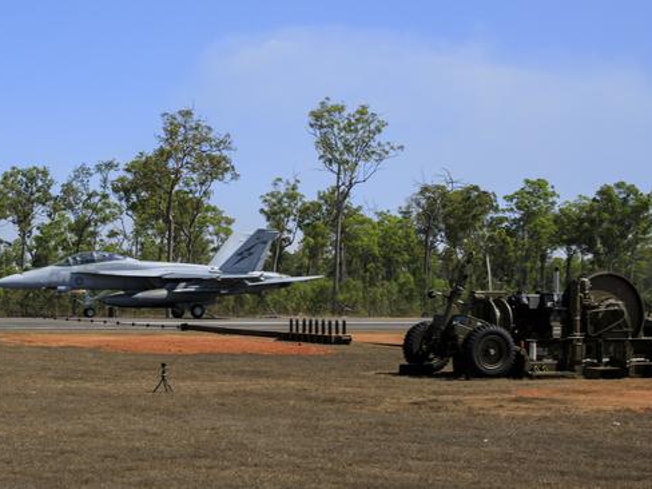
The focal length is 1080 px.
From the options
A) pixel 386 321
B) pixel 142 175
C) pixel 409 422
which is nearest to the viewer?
pixel 409 422

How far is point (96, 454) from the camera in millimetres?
11020

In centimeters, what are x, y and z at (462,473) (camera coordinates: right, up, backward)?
(129, -216, -1015)

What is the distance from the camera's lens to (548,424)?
1387 cm

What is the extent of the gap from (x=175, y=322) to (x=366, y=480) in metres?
41.8

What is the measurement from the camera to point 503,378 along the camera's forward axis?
2067 centimetres

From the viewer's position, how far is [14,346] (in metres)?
29.8

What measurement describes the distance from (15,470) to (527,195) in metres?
71.8

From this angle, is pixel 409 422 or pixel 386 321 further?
pixel 386 321

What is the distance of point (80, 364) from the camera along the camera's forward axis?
23.6 m

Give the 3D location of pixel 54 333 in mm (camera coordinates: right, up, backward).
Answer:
(-9498, -3104, -37735)

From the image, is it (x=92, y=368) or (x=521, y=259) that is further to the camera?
(x=521, y=259)

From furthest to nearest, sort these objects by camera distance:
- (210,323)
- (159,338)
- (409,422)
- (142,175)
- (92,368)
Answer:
(142,175) > (210,323) > (159,338) > (92,368) > (409,422)

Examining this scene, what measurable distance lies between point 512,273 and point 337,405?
2557 inches

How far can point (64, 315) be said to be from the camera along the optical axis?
60.7 m

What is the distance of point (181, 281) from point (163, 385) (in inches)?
1589

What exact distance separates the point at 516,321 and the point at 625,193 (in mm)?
54446

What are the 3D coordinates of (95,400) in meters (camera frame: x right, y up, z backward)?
(-3.45, -2.33, -16.17)

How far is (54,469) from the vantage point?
1018 cm

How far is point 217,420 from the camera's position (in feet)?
46.0

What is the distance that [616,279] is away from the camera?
2250 cm

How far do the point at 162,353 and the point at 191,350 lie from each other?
1.46 metres
